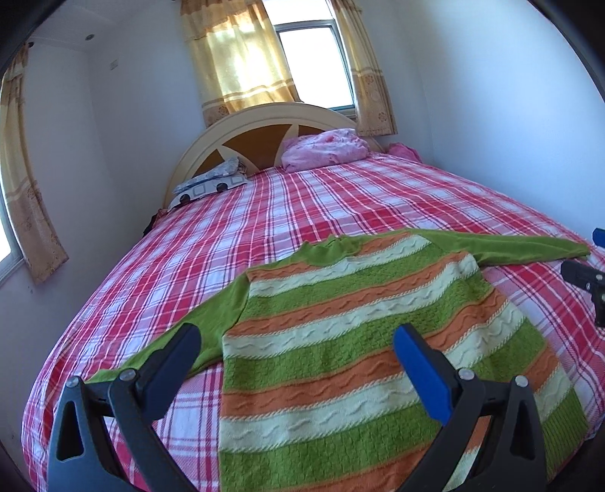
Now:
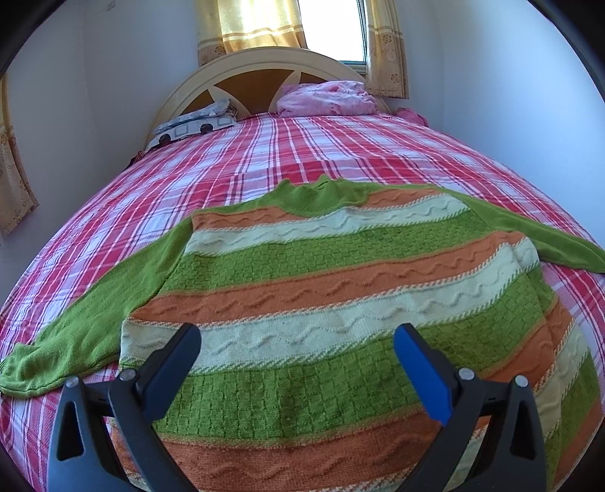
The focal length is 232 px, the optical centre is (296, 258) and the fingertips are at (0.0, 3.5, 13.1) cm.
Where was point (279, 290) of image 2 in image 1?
[313, 309]
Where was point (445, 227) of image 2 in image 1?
[412, 259]
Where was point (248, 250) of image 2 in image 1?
[291, 291]
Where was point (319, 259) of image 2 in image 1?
[333, 291]
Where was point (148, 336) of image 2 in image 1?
[241, 342]
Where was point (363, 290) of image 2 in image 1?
[358, 303]
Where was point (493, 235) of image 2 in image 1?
[445, 258]
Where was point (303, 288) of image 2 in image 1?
[326, 307]
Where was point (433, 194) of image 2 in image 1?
[406, 236]
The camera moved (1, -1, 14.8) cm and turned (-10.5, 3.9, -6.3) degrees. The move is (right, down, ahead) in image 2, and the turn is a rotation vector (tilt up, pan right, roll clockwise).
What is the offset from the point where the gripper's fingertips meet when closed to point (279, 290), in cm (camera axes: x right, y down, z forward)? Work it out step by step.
Same point in image 1: (313, 309)
Lens distortion: too large to triangulate
Depth ≈ 16.8 cm
Right of the camera = (x - centre x) × depth / focal length = (279 - 296) × 16.8 / 232 = -1.2 cm
Down from the camera = (y - centre y) × depth / focal length = (290 - 258) × 16.8 / 232 = 2.3 cm
Offset = (right, down, depth) - fingertips = (-1.2, 2.3, 16.8) - (0.0, 3.5, 13.1) = (-1.2, -1.2, 3.7) cm
Would closing now pinch that exact spot? no
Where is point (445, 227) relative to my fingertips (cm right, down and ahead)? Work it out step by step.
Same point in image 1: (412, 259)
Lens distortion: too large to triangulate
Depth ≈ 20.3 cm
Right of the camera ≈ 15.5 cm
Down from the camera ≈ -3.2 cm
Offset = (right, down, depth) - fingertips = (15.5, -3.2, 20.3) - (0.0, 3.5, 13.1) = (15.5, -6.7, 7.2) cm
Would closing now pinch that exact spot? no
